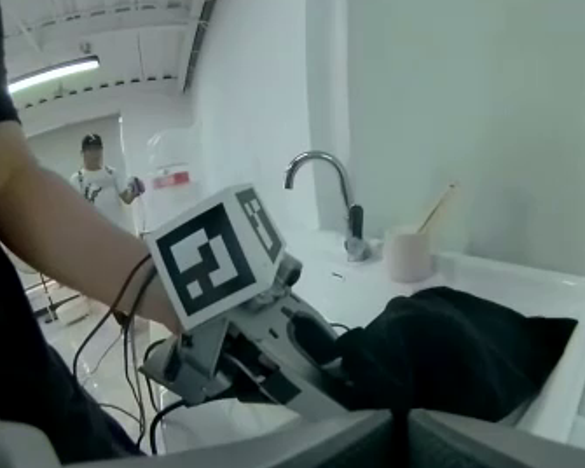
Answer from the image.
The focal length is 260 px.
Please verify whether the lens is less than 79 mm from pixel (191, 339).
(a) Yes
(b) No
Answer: (b)
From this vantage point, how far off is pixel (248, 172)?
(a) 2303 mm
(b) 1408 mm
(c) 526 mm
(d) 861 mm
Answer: (b)
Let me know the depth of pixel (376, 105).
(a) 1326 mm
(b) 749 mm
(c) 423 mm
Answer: (b)
